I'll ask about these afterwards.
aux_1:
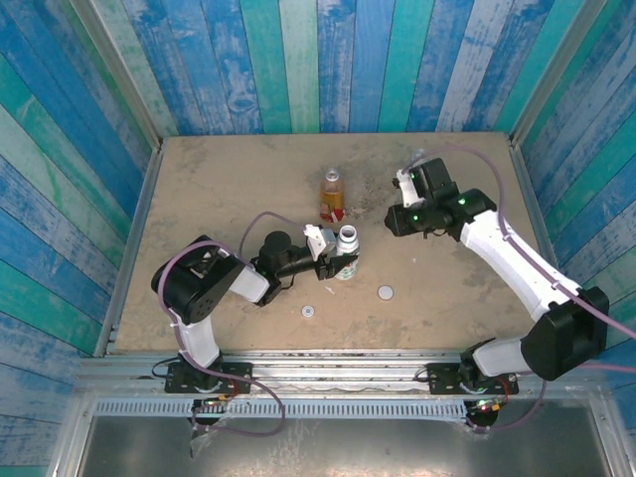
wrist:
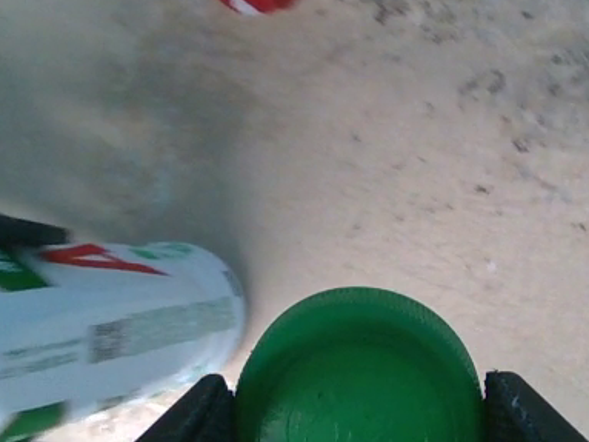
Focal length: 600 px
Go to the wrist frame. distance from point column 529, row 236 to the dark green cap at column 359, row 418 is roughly 19 cm
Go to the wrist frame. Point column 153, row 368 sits 20 cm from the camera.
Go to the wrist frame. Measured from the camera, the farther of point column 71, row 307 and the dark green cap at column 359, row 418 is point column 71, row 307.
